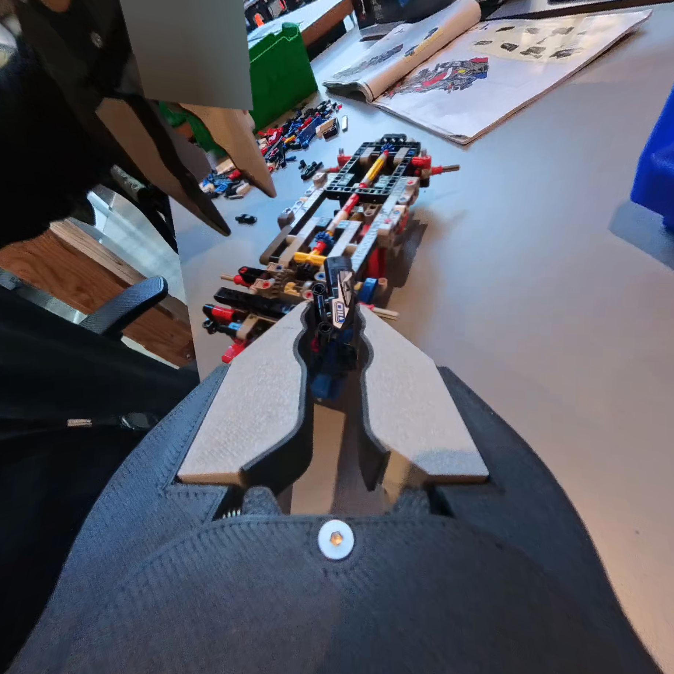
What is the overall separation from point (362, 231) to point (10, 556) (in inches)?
12.26

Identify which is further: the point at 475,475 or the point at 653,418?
the point at 653,418

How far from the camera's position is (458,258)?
23.4cm

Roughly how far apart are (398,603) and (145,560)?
0.042 metres

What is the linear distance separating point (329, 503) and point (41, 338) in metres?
0.315

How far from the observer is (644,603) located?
111mm

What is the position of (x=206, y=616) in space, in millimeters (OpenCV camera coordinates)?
(-18, 39, 42)

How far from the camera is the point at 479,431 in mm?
74

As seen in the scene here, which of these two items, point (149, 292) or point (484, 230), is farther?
point (149, 292)

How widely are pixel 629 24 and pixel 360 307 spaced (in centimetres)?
41.8

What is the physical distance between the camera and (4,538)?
0.190m

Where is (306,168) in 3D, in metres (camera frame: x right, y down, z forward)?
(-0.044, -0.248, 0.435)

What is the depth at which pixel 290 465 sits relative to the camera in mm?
71

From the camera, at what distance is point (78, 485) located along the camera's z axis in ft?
0.792

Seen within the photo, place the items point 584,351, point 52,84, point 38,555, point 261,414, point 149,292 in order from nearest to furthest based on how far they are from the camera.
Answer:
point 261,414, point 584,351, point 38,555, point 52,84, point 149,292

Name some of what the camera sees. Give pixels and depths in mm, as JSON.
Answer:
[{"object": "chair armrest", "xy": [126, 307], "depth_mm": 489}, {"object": "open instruction booklet", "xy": [479, 70], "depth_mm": 369}, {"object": "green bin", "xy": [279, 70], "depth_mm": 591}, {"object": "chassis", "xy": [356, 219], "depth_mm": 222}]

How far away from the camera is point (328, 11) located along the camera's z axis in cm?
77.5

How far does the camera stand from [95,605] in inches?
1.78
